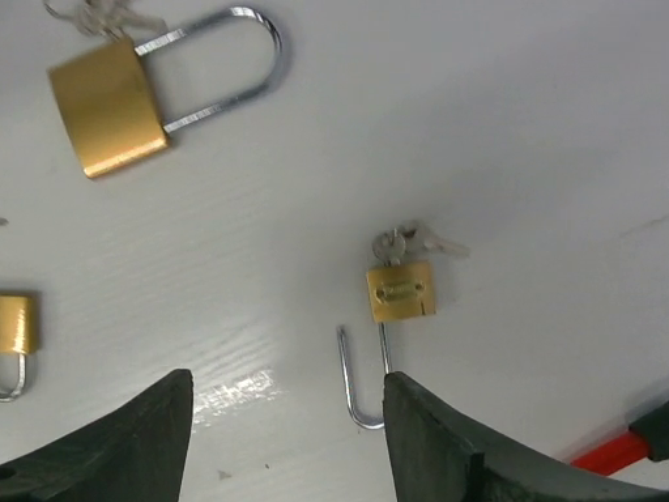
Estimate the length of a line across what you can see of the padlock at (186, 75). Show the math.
Actual size ~ 11.3 cm
Edges: (66, 126), (280, 36)
Apparent size = sqrt((280 - 66)**2 + (126 - 36)**2) = 232 px
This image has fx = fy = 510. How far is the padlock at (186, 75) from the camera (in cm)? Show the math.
Distance = focal length * actual size / apparent size = 510 * 11.3 / 232 = 24.8 cm
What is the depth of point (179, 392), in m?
0.133
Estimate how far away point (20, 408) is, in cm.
28.1
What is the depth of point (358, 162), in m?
0.249
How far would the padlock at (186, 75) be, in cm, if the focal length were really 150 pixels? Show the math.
Distance = focal length * actual size / apparent size = 150 * 11.3 / 232 = 7.3 cm
